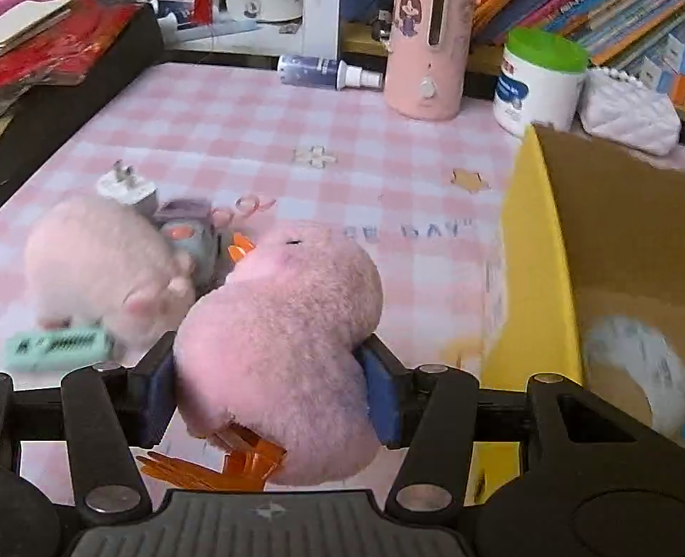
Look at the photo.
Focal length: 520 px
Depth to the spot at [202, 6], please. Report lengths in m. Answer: 0.558 m.
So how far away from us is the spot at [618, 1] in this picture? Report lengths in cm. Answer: 56.4 cm, roughly.
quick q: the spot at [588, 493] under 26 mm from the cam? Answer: no
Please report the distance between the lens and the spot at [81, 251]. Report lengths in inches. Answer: Roughly 10.5 in from the viewpoint.
